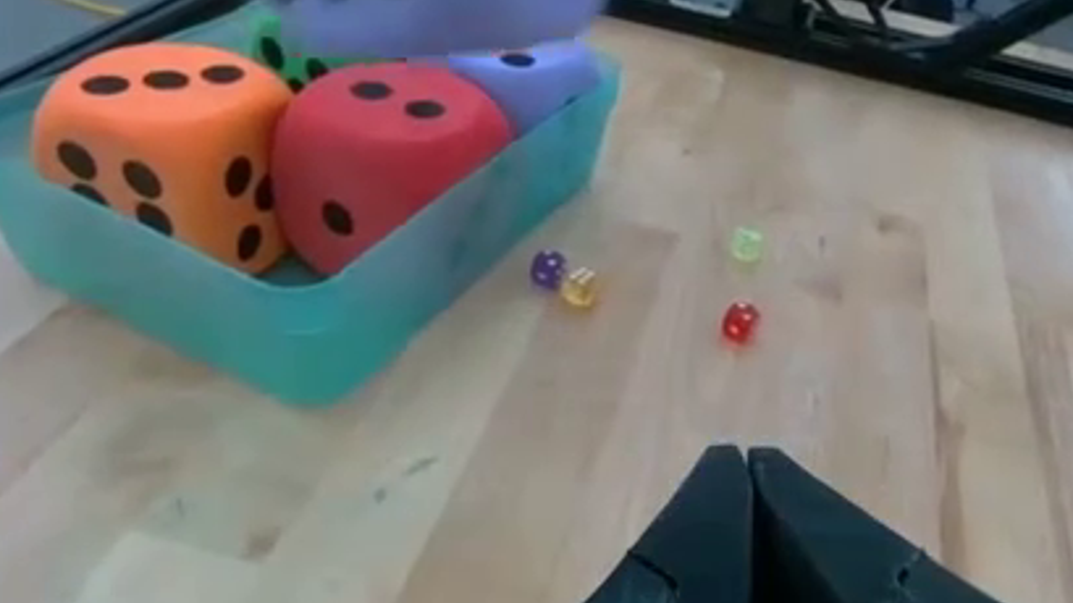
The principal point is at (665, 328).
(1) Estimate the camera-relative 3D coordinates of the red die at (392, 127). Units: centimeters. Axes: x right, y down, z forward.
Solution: [-11.1, -8.2, 34.5]
